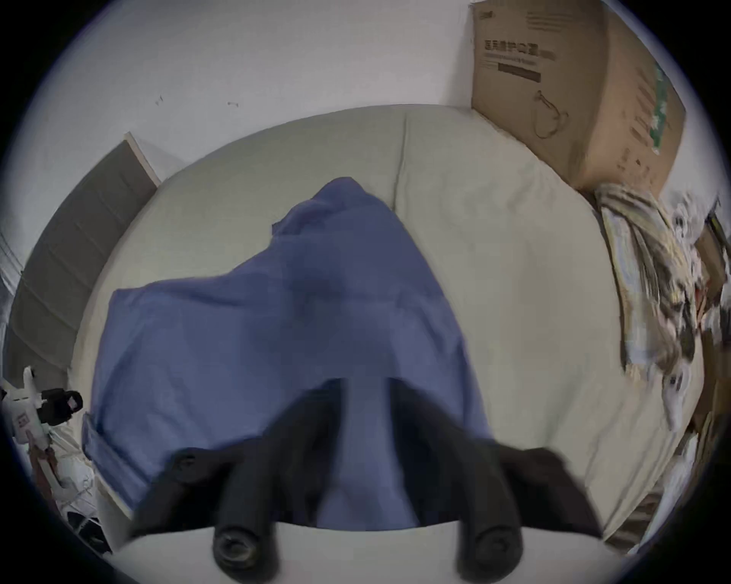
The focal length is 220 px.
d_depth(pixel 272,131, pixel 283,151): 154 millimeters
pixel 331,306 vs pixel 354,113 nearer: Pixel 331,306
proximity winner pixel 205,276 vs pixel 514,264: Pixel 514,264
